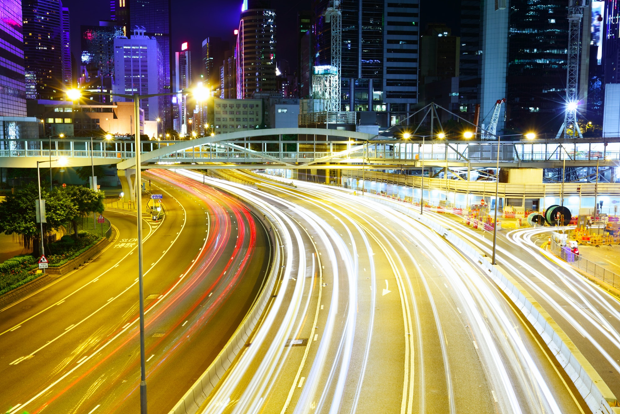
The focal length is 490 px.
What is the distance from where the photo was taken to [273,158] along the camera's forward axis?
5775cm

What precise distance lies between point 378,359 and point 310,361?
9.28 feet

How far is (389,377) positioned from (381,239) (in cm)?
2651

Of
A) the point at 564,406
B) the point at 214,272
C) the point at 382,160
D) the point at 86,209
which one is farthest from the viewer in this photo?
the point at 382,160

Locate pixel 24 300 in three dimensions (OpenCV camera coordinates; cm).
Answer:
(-1754, 577, 3031)

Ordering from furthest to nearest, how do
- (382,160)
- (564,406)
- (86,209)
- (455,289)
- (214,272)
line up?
1. (382,160)
2. (86,209)
3. (214,272)
4. (455,289)
5. (564,406)

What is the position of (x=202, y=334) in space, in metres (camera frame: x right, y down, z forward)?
(-5.28, 6.22, 24.13)

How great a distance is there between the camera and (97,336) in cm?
2397

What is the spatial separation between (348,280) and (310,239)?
527 inches

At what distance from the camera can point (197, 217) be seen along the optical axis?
205 ft

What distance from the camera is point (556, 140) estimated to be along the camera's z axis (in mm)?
67621

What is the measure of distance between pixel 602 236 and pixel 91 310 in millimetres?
42504

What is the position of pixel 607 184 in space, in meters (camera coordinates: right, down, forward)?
(36.14, -2.71, 59.94)

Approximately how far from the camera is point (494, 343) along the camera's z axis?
2164cm

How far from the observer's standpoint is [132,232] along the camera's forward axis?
5303cm

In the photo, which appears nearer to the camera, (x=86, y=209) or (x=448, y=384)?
(x=448, y=384)

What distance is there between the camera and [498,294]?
28626 millimetres

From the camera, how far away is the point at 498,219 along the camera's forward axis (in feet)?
187

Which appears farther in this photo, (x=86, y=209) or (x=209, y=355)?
(x=86, y=209)

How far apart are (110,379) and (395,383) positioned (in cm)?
1111

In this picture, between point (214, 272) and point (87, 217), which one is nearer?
point (214, 272)

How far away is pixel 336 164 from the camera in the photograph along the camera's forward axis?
72.9 meters

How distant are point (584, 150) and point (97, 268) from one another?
219ft
